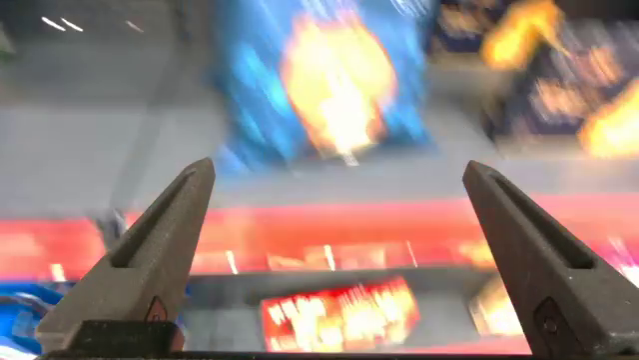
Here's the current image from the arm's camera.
[INFO] blurred blue bag position in the image: (329, 81)
